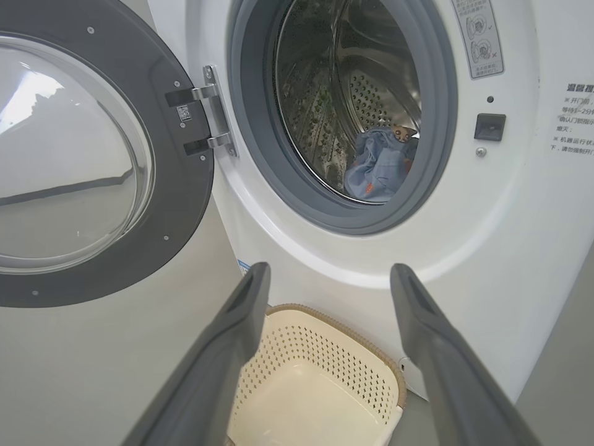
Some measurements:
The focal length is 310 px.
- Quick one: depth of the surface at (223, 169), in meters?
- About 0.566 meters.
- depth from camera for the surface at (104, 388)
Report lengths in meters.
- I'd say 0.620 meters.
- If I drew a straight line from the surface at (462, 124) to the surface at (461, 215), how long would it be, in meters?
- 0.090 meters or so.
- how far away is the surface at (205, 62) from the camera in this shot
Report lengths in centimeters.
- I'd say 48.5 centimeters.
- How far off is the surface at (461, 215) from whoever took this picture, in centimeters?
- I'd say 30.3 centimeters.
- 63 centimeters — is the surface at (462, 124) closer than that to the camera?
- Yes.
